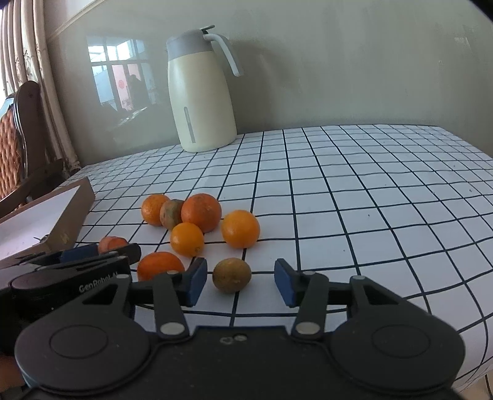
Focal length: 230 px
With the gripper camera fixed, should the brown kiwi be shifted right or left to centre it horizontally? Right
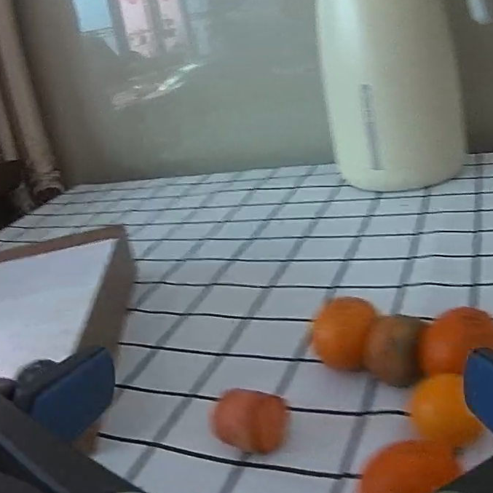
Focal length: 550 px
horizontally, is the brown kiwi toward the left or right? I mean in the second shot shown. Right
